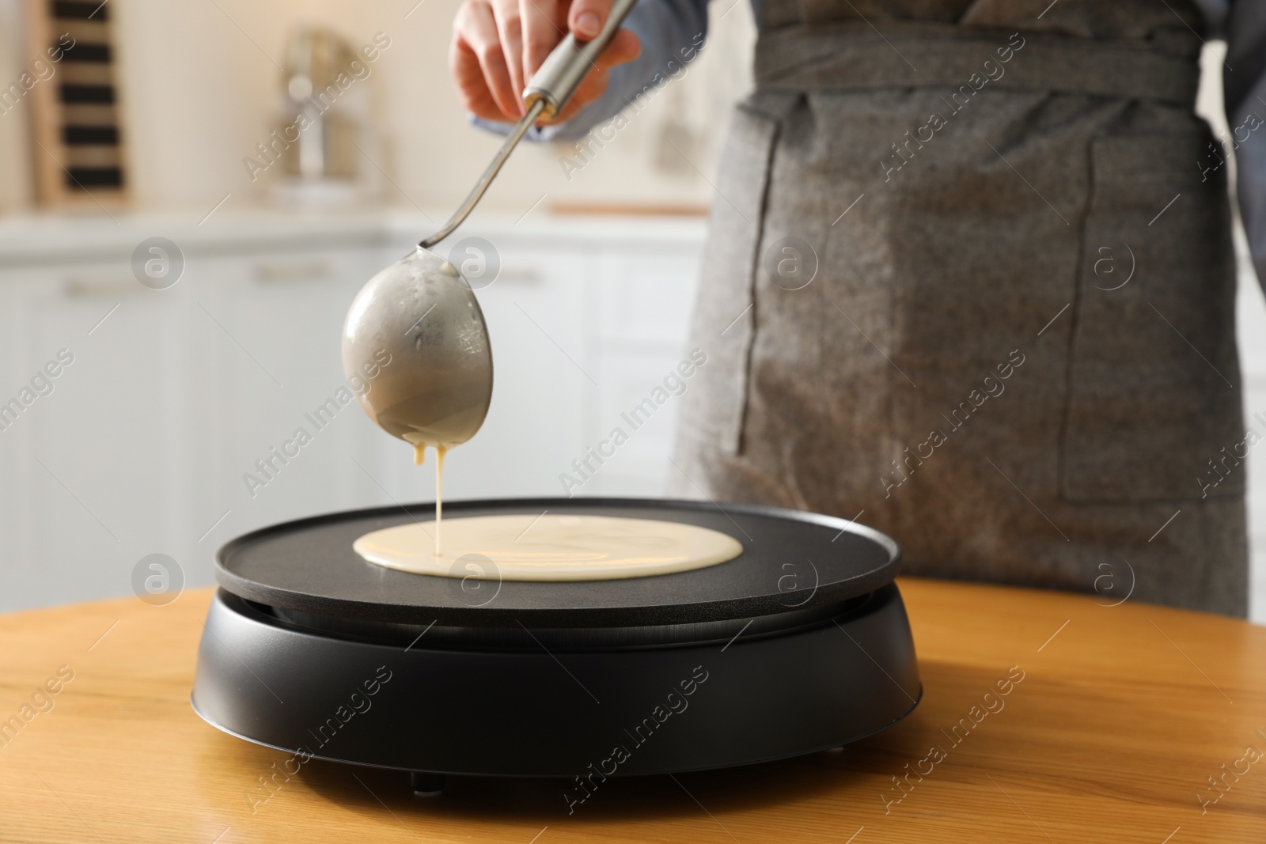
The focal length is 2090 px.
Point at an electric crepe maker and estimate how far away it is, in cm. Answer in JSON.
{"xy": [556, 651], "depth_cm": 87.8}
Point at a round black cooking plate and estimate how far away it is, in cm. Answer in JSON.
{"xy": [696, 595], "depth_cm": 93.4}
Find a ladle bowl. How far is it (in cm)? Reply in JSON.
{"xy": [419, 350], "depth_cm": 99.1}
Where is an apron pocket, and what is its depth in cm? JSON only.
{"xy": [1155, 329], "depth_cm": 132.8}
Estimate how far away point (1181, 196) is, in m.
1.332
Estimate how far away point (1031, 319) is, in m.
1.342
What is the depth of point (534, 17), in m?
1.131
